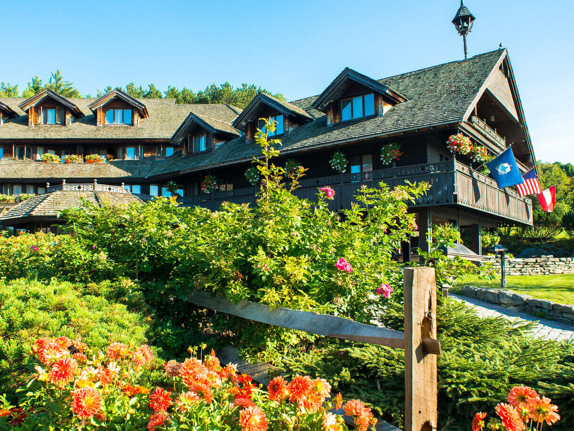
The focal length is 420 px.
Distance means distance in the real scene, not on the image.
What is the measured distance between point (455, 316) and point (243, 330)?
2.23 metres

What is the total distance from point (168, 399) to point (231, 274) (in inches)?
77.2

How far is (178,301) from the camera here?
5.30 metres

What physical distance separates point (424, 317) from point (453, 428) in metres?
0.98

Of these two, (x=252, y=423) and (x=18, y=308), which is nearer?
(x=252, y=423)

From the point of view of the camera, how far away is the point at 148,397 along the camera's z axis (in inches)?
106

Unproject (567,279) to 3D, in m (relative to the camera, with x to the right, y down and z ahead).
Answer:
(10.42, 2.40, 15.26)

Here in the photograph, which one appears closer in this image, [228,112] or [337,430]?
[337,430]

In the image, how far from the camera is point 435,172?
592 inches

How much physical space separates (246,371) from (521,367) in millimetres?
2510

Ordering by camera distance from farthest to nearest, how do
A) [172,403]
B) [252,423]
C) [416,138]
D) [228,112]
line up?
1. [228,112]
2. [416,138]
3. [172,403]
4. [252,423]

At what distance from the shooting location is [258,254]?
4006mm

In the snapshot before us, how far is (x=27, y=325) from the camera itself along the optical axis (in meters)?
3.46

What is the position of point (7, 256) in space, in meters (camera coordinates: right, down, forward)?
(-4.47, 0.65, 6.80)

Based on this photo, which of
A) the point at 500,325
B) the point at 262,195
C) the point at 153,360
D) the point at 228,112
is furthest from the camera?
the point at 228,112

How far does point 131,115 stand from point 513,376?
33.6 meters

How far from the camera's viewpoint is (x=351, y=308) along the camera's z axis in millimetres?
4565

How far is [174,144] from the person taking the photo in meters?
27.3

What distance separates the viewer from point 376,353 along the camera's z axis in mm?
3783

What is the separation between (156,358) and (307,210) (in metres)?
2.33

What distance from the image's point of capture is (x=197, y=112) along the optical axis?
1335 inches

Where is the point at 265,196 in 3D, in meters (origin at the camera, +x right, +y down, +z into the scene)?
(-0.26, -0.23, 5.09)
